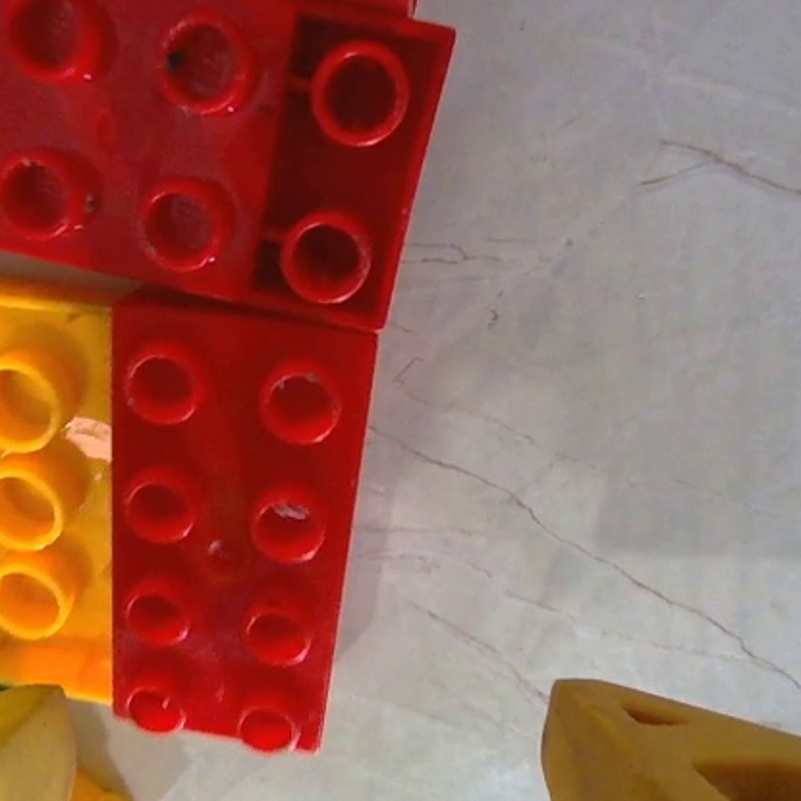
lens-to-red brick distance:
4 inches.
